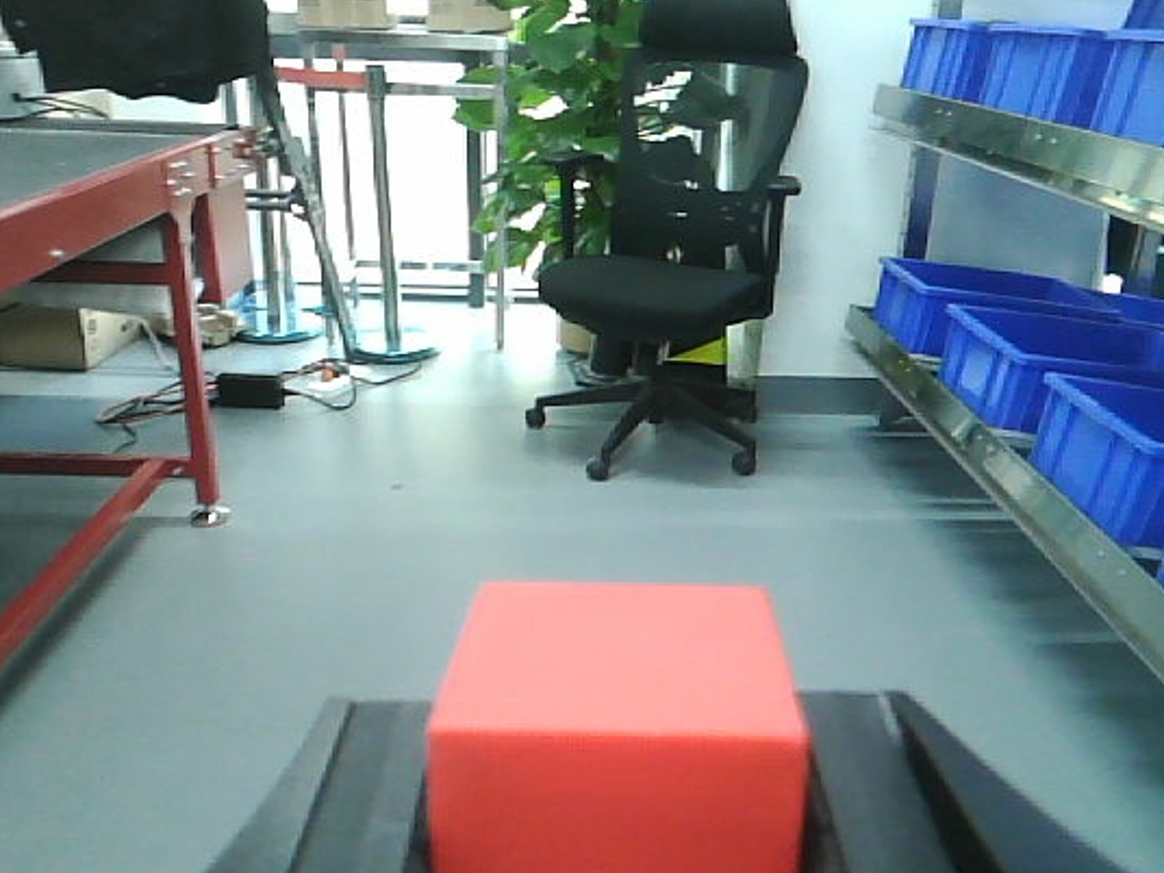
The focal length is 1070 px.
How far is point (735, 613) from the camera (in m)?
0.105
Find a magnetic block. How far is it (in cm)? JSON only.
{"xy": [620, 743], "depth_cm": 8.5}
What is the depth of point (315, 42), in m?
3.224
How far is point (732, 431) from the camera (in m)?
2.693
